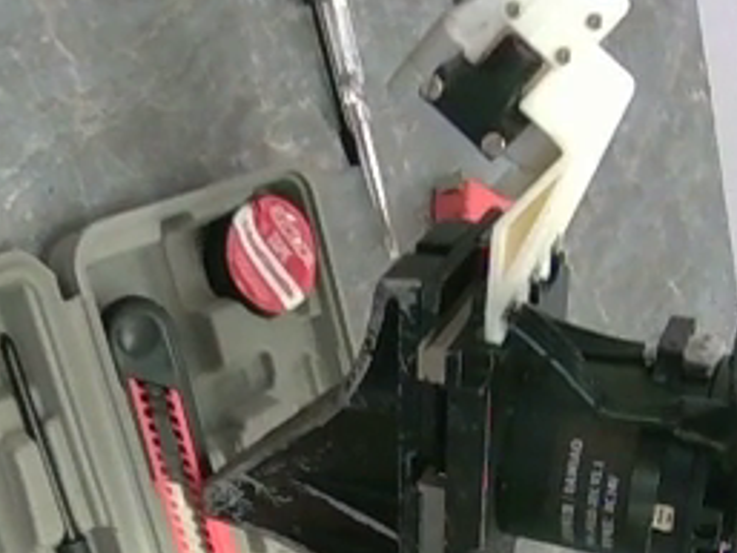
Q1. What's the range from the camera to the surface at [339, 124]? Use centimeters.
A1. Close to 48.3 cm.

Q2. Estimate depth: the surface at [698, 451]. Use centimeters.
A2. 27.1 cm or so.

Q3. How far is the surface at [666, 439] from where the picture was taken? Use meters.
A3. Around 0.274 m.

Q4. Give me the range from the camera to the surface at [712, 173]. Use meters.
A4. About 0.811 m from the camera.

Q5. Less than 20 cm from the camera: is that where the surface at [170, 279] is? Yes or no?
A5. no

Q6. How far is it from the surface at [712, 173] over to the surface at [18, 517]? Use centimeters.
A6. Around 61.1 cm, point to point.

